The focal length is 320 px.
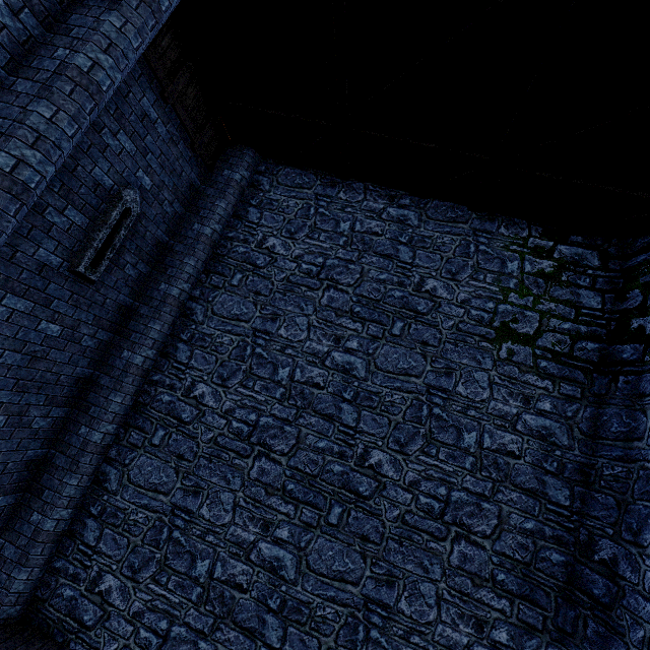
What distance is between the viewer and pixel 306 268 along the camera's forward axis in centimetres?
689

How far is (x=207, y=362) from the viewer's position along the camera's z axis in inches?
254

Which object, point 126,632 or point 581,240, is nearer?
point 126,632

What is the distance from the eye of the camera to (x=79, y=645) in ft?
17.0

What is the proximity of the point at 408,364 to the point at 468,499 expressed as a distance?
239 centimetres

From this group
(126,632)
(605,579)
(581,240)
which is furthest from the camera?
(581,240)

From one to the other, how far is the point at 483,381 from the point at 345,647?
15.5 ft

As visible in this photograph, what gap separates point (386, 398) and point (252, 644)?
432cm

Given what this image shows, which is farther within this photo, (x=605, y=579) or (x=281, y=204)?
(x=281, y=204)

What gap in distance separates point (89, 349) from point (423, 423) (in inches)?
244

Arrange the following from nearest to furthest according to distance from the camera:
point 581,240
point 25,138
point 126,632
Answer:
point 25,138 → point 126,632 → point 581,240

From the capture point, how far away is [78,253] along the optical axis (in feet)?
16.9

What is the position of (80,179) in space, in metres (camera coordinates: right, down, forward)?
(-3.65, -2.18, 4.86)

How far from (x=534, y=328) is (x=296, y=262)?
15.9ft

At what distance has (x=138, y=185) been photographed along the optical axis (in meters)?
5.84

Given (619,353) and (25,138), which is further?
(619,353)

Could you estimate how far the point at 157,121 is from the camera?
5.79 m

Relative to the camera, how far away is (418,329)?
20.6 ft

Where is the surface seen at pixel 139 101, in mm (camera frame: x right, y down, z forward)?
(-3048, -3682, 5344)

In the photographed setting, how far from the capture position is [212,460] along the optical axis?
5871mm

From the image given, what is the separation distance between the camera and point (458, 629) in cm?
484

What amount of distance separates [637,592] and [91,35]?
948 centimetres

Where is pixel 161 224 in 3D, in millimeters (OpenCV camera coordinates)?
(-3337, -2048, 6652)
